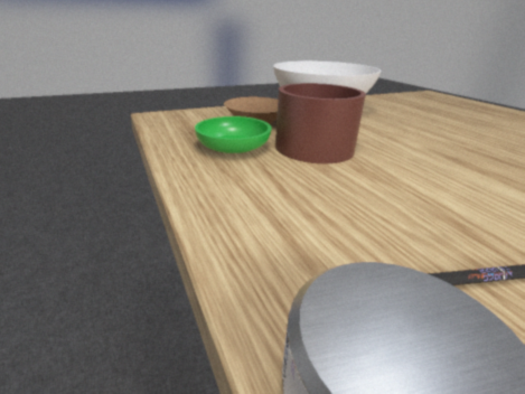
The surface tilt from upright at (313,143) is 0°.
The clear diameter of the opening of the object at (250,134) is 79 mm.
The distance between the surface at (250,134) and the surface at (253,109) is 106 mm.
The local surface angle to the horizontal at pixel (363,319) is 0°.
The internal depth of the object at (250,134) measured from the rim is 19 mm.
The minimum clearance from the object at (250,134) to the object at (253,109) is 15 mm.
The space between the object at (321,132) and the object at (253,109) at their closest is 24 mm.
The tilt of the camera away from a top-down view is 61°.
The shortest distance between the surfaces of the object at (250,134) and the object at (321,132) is 6 mm.
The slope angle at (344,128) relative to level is 90°.
